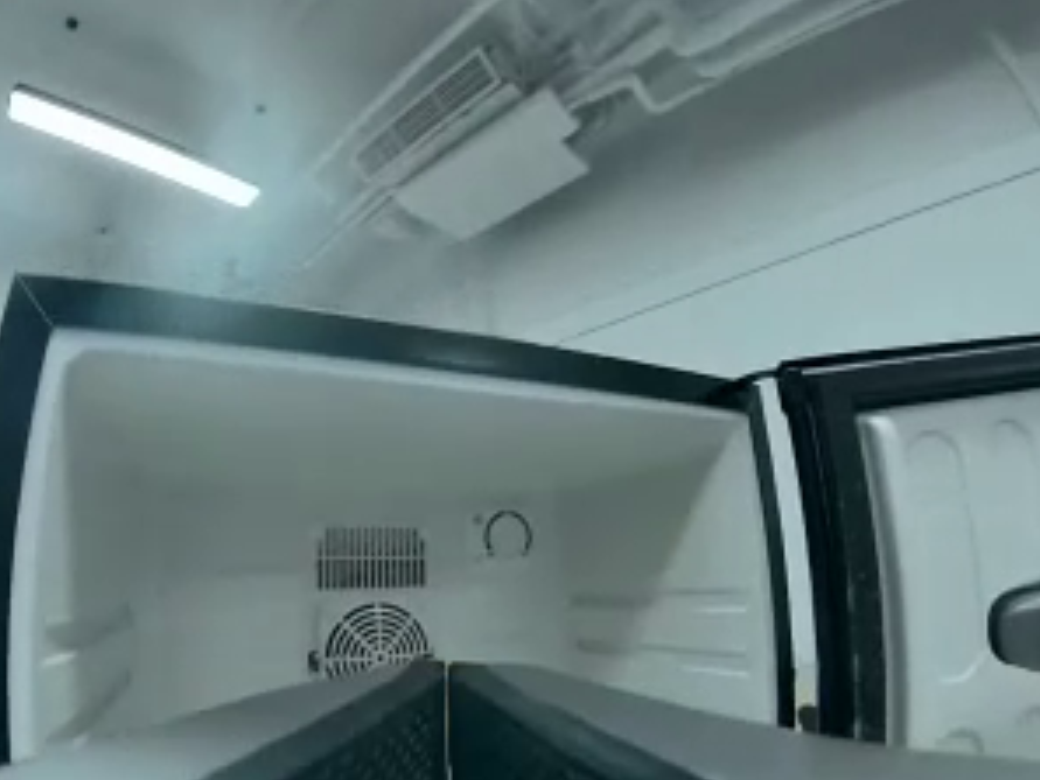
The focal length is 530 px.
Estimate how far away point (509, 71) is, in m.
2.007
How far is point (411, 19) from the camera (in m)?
2.192
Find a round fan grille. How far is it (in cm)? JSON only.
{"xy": [372, 638], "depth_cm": 37.5}
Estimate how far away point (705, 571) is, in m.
0.322
